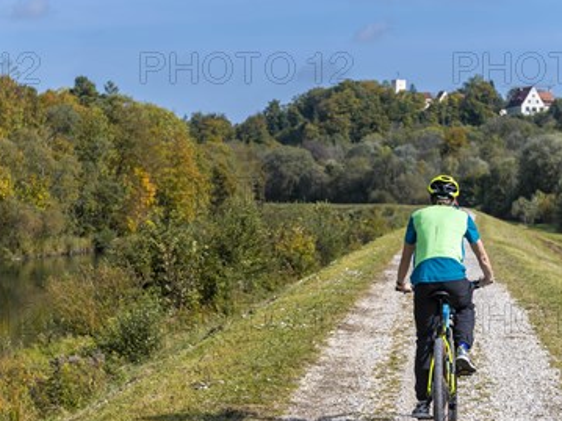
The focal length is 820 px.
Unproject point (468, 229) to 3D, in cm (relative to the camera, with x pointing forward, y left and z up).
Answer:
(806, -186, -19)

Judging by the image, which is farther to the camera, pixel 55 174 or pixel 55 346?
pixel 55 174

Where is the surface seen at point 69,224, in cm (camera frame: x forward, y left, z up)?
(7052, 1815, -123)

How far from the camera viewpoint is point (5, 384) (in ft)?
48.2

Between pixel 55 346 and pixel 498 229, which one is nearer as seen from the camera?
pixel 55 346

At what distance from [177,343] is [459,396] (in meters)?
8.72

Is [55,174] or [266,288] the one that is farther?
[55,174]

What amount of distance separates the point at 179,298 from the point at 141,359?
219 inches

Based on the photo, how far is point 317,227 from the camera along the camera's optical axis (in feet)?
126

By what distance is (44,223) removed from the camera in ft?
215

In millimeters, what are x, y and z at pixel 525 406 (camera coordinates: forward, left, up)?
(9400, -2839, -2275)

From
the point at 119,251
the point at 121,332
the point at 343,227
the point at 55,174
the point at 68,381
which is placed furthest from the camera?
the point at 55,174

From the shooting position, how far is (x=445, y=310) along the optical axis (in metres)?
7.78

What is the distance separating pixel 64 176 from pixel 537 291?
57.7 meters

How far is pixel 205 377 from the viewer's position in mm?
11004

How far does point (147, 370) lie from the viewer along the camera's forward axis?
1367 centimetres

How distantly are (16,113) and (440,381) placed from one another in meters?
77.3

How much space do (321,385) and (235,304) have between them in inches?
476

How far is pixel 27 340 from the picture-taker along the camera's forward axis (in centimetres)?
2309

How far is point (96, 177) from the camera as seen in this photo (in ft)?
257

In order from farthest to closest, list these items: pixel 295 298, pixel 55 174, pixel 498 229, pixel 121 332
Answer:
1. pixel 55 174
2. pixel 498 229
3. pixel 295 298
4. pixel 121 332

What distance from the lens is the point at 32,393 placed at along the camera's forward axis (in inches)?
546

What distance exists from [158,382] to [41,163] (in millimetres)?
62291
